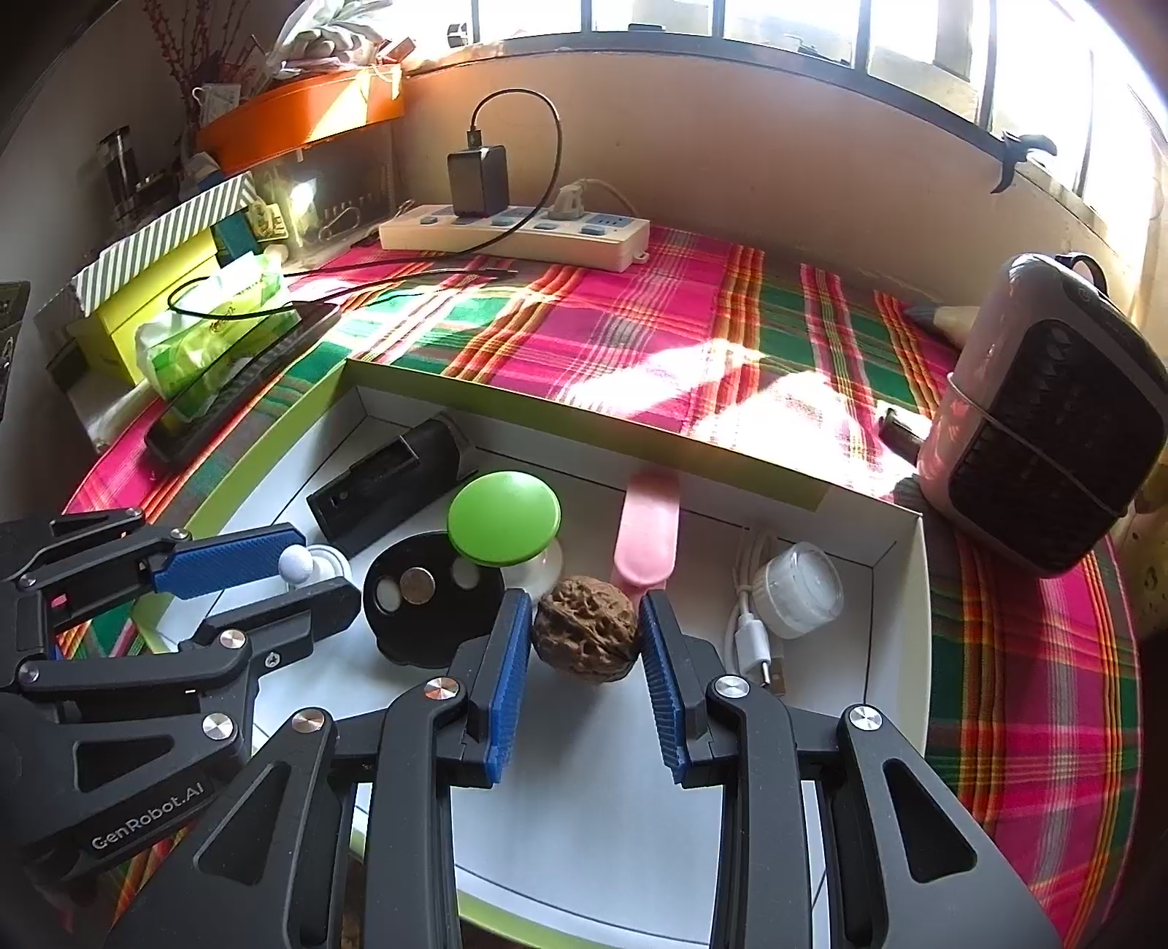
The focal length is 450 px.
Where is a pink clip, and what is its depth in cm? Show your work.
Pixel: (647, 539)
Edge pixels: (616, 538), (676, 543)
Apparent span = √((676 - 616)² + (543 - 538)²) = 60 px
Actual span ≈ 1.8 cm
Depth = focal length · actual span / apparent span = 450 · 1.8 / 60 = 13.5 cm
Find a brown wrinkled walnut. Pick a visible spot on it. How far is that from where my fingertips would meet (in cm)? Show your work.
Where the fingertips would meet: at (584, 614), depth ≈ 12.9 cm
Brown wrinkled walnut: at (585, 624), depth ≈ 10.6 cm
Ahead = object depth - fingertip depth = 10.6 - 12.9 = -2.3 cm
Right of the fingertips ≈ 0.0 cm
Down from the fingertips ≈ -0.4 cm
Distance = √(ahead² + right² + down²) = √((-2.3)² + 0.0² + (-0.4)²) = 2.3 cm
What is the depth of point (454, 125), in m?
0.388
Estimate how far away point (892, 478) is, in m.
0.179
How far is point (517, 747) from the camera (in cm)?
11.3
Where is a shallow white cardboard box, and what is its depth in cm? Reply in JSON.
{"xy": [585, 844], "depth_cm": 9.4}
